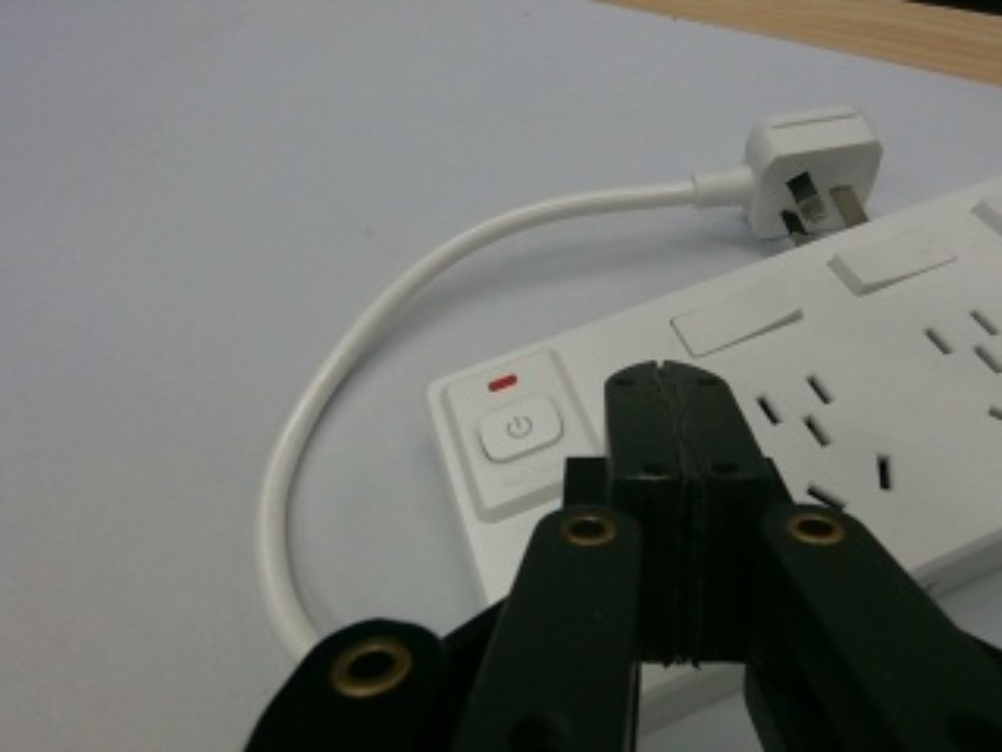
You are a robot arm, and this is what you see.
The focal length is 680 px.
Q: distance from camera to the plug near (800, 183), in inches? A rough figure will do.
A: I'd say 8 in.
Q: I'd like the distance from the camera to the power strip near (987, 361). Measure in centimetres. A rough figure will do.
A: Looks like 15 cm.
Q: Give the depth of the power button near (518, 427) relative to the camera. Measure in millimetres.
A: 150 mm.
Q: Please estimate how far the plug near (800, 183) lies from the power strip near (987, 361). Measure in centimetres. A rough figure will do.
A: About 7 cm, straight-line.
